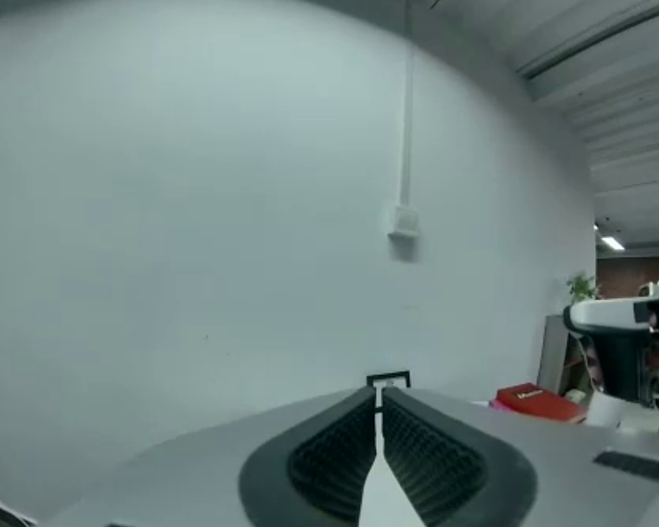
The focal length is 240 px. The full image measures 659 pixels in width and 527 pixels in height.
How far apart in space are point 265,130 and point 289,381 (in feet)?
2.282

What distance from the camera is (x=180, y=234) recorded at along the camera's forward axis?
0.569 metres

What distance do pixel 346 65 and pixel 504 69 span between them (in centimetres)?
113.8

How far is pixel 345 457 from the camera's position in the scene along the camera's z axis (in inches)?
3.14

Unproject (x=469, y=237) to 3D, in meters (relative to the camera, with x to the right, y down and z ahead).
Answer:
(0.528, -0.105, 0.814)

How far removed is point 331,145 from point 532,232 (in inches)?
42.08

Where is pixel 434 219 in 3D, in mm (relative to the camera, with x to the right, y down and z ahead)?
(358, -155, 770)

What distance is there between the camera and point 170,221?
0.563m

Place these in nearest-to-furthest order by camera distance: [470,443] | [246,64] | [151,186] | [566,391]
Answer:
[470,443], [151,186], [246,64], [566,391]

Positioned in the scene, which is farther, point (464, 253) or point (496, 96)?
point (496, 96)

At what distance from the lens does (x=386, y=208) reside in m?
0.722

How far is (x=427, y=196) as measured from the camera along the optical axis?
767mm

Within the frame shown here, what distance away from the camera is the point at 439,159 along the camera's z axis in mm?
789

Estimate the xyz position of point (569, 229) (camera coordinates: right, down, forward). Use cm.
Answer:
(154.1, -24.7, 109.7)

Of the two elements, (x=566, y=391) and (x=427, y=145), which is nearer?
(x=427, y=145)

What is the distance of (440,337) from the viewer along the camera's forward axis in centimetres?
75.7

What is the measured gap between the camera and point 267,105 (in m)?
0.635

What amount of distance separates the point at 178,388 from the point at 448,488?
2.272 ft

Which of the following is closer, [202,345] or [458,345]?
[202,345]

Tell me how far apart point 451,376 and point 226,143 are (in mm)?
1060

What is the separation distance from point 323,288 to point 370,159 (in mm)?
424

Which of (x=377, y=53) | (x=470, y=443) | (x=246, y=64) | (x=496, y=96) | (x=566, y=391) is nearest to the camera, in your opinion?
(x=470, y=443)

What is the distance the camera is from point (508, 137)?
0.934 meters
